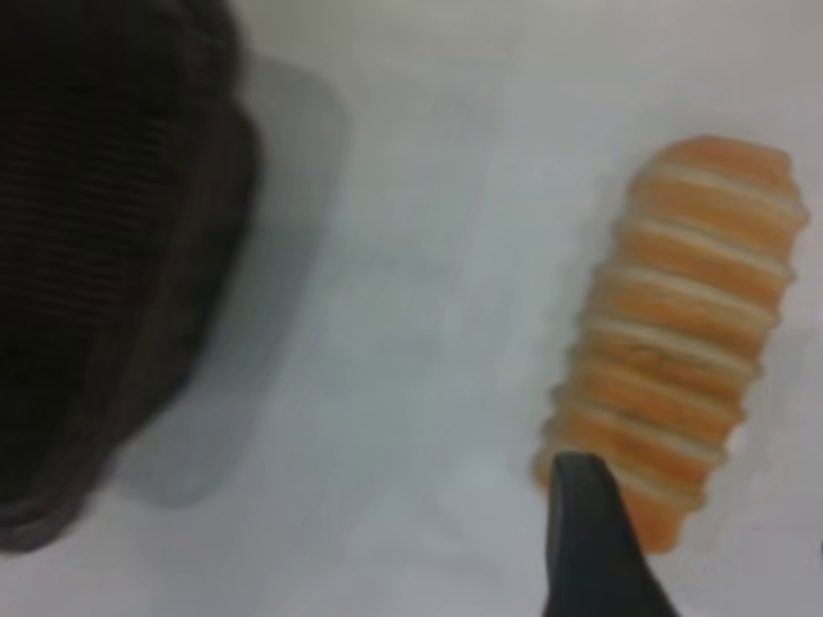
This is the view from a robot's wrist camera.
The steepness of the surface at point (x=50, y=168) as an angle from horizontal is 9°.
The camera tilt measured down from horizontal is 72°.
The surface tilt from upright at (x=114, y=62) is 7°.
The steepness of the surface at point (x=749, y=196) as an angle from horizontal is 27°.
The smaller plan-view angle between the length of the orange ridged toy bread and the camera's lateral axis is 68°.
